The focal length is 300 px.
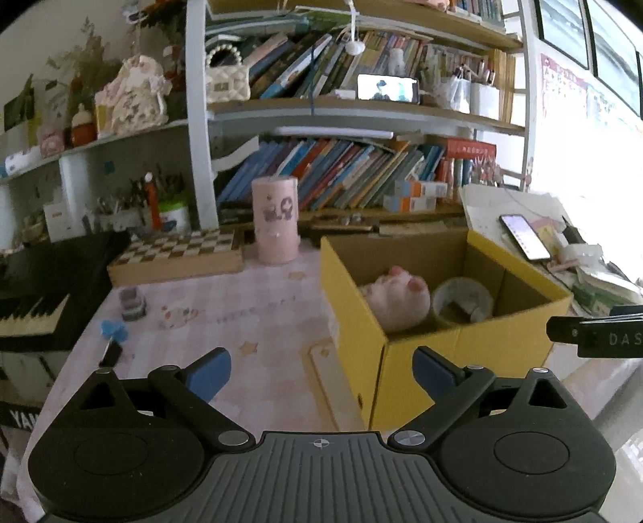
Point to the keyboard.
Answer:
(35, 305)

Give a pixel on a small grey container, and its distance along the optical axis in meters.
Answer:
(132, 301), 0.405 meters

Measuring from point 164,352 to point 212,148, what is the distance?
0.66 metres

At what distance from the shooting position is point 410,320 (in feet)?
1.20

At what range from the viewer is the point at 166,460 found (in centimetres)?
4.8

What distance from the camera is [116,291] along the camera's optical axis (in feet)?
1.61

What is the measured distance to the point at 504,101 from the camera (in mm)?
703

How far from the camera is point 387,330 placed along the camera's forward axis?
0.37 meters

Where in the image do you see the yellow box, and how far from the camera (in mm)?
(398, 375), 217 mm

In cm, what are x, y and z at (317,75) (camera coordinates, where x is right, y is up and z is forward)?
(-1.5, 49.8, 62.3)

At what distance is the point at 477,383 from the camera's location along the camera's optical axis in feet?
0.27

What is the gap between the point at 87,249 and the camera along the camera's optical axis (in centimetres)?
54.4

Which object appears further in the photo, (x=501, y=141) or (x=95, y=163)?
(x=501, y=141)

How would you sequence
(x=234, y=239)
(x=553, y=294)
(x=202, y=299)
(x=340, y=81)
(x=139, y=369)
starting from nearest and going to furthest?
(x=553, y=294), (x=139, y=369), (x=202, y=299), (x=234, y=239), (x=340, y=81)

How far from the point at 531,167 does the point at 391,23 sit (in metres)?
0.61

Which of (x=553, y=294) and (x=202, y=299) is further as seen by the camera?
(x=202, y=299)

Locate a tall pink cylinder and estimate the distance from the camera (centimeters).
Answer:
(275, 219), 54.1 centimeters

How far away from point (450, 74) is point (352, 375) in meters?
0.75

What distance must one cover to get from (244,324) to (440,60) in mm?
776

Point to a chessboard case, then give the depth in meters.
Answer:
(177,251), 0.537 meters

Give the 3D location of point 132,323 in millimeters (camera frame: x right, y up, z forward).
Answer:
(-303, -74, 406)

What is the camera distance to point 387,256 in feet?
1.34

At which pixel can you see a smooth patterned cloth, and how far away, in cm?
(248,322), 42.1 cm
